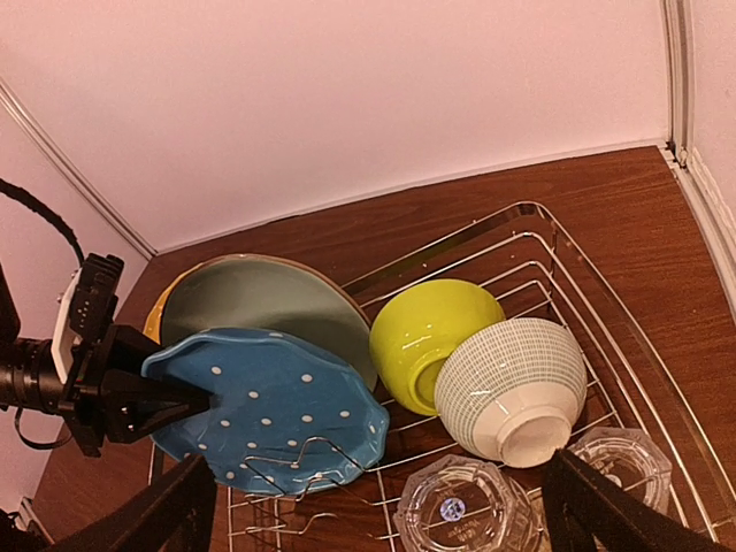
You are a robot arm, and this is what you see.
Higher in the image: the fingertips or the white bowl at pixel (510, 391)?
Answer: the white bowl at pixel (510, 391)
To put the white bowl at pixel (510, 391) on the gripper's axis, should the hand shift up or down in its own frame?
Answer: down
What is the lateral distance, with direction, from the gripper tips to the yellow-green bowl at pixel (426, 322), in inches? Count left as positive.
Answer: -1.3
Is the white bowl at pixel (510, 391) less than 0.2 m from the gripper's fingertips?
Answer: yes
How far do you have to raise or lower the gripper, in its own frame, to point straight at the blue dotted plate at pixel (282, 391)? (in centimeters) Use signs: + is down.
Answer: +9.2
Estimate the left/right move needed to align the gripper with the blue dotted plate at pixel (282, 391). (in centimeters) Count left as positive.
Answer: +6.6
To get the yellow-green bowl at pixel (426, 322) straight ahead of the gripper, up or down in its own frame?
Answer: down
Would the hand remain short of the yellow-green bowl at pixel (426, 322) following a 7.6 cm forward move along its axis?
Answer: yes
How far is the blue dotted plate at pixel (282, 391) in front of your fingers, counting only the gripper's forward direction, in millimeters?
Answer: 142
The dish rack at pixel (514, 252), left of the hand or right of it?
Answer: right
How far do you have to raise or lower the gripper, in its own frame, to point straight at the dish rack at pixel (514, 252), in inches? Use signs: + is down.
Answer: +2.3
